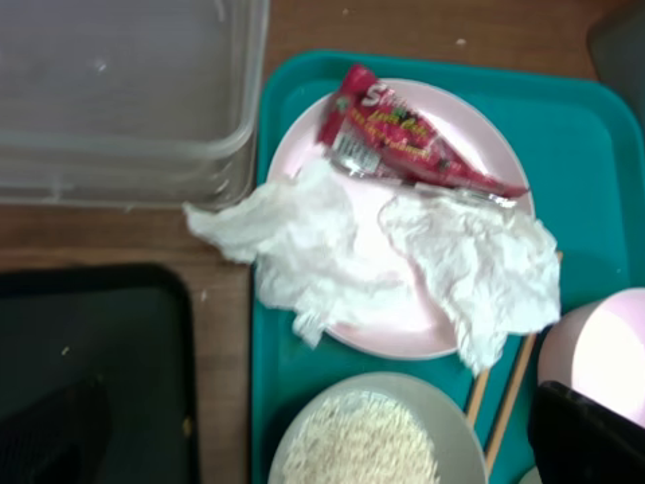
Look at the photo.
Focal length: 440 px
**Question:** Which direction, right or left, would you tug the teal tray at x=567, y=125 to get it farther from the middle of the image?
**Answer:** right

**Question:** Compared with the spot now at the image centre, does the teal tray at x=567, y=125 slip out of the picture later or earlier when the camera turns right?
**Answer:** later

